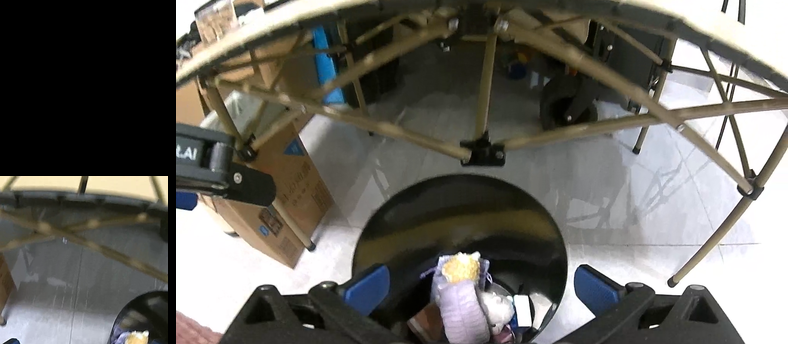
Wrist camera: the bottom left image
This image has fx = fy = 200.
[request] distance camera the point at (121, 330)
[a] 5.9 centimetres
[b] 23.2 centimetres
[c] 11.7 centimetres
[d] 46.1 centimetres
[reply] [d]
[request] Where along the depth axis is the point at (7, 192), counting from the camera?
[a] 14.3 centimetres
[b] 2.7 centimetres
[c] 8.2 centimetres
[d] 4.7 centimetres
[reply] [a]
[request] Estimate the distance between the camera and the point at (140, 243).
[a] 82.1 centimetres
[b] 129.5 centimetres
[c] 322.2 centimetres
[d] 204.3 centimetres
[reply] [a]
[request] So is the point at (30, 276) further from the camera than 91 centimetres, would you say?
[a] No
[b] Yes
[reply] [a]
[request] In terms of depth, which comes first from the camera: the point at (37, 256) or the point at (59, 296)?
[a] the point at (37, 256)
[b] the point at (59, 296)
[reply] [b]
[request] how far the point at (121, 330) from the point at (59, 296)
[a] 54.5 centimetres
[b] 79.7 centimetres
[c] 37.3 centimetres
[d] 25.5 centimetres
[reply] [d]
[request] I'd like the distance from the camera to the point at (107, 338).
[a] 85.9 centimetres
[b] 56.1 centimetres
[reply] [b]
